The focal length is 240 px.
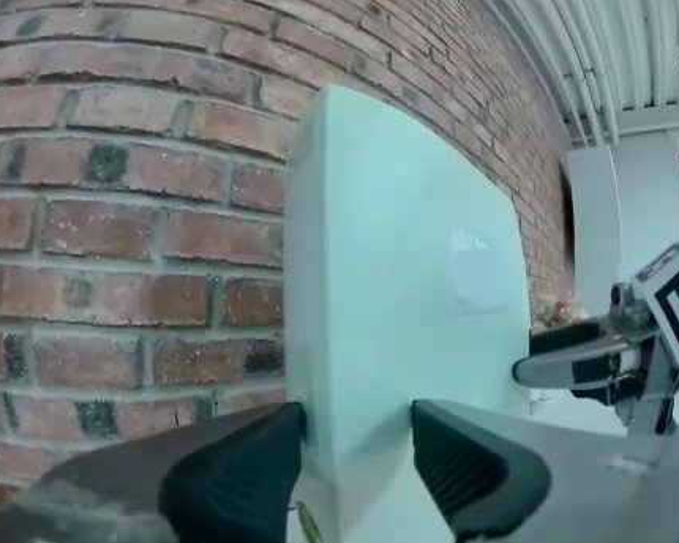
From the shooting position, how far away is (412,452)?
93mm

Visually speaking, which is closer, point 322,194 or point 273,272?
point 322,194

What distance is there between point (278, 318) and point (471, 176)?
21.4 cm

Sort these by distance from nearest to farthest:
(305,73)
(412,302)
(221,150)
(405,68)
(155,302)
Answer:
1. (412,302)
2. (155,302)
3. (221,150)
4. (305,73)
5. (405,68)

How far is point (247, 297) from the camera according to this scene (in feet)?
0.741

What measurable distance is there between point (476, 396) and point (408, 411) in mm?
56

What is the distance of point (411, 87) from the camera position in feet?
1.142

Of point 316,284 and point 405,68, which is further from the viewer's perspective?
point 405,68

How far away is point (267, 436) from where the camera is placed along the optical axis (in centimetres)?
6.6

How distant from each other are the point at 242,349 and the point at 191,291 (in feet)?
0.244

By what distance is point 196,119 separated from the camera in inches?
7.64

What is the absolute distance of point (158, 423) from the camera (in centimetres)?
17.4

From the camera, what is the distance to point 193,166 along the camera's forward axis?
197mm

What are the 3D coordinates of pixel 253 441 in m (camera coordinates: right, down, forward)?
(-0.026, 0.050, 0.059)

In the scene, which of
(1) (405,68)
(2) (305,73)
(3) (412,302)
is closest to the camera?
(3) (412,302)

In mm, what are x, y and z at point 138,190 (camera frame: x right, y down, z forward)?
(-178, -73, 172)

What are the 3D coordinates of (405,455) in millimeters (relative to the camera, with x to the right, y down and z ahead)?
(30, 85, 91)

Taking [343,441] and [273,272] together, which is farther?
[273,272]

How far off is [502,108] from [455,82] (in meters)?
0.295

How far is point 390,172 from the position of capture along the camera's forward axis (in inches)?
4.23

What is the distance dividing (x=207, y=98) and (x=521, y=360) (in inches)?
14.53

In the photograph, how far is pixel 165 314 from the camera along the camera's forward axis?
0.186 metres

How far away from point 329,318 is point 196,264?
17.4cm
